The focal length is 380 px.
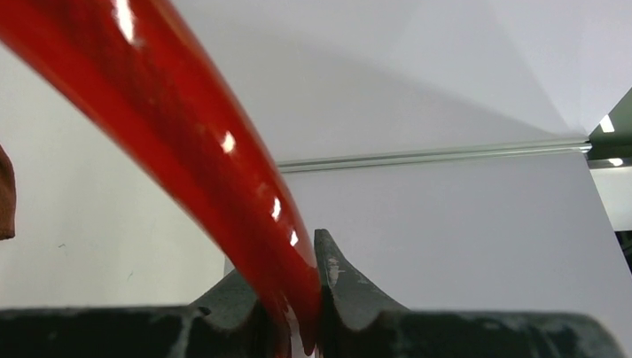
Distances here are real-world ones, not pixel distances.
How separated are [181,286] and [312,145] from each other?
50.5cm

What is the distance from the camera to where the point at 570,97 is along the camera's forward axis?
876 millimetres

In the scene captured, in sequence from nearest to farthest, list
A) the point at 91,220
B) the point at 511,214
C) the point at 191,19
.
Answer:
the point at 91,220, the point at 191,19, the point at 511,214

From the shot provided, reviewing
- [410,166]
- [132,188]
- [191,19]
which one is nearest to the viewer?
[132,188]

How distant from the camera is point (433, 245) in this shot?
37.42 inches

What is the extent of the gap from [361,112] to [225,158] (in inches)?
34.16

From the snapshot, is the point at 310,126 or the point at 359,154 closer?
the point at 310,126

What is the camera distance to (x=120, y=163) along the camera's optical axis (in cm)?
53.1

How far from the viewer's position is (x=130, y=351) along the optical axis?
0.103ft

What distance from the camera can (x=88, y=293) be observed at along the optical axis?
44.2 centimetres

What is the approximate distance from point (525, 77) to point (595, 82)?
0.159 m

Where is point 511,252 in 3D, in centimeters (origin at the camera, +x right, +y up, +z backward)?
(46.4, -17.6, -91.8)

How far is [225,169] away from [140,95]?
0.017 m

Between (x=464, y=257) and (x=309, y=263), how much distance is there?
93.3 cm

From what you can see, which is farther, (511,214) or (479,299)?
(511,214)

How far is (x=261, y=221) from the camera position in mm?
68

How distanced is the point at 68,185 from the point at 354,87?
1.906ft

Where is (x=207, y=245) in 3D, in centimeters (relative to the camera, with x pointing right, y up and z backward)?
(-23.5, -14.3, -81.9)

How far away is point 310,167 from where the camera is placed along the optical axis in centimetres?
108.7

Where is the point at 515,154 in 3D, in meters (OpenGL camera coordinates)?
(0.530, 0.065, -1.038)

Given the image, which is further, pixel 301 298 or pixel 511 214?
pixel 511 214

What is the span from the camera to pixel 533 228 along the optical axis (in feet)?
3.084

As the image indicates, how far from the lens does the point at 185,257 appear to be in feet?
2.330
